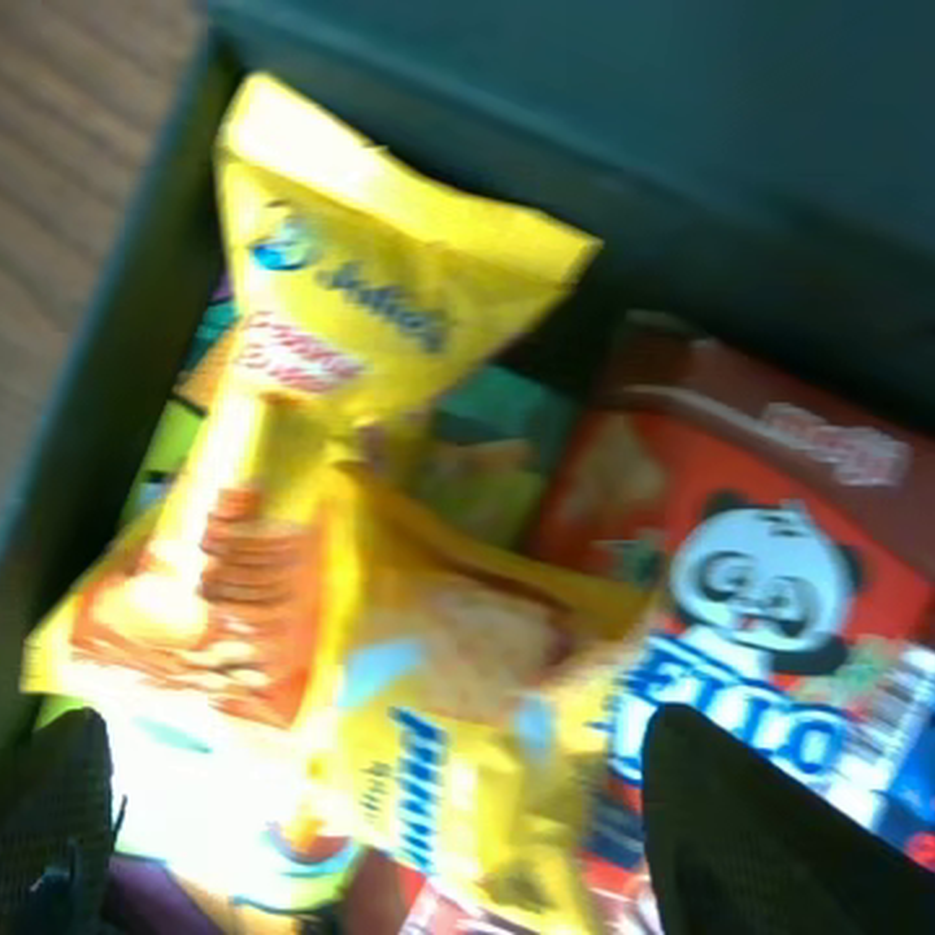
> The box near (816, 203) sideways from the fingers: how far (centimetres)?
6.3 cm right
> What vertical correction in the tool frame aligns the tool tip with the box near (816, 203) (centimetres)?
5.6 cm up
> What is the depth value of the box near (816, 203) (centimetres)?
11.7 cm
